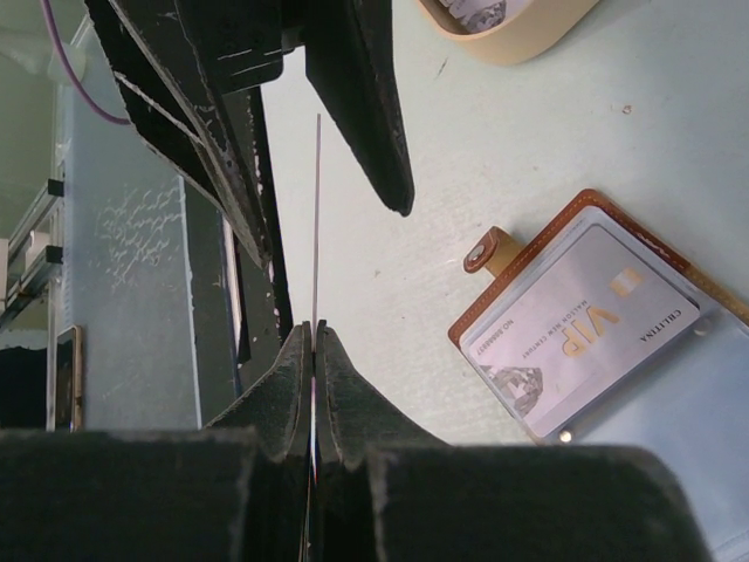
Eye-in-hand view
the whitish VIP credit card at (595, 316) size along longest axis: 85 millimetres
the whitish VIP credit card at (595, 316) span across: 53 millimetres
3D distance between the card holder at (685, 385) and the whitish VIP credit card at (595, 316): 42 millimetres
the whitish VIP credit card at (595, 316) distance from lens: 217 millimetres
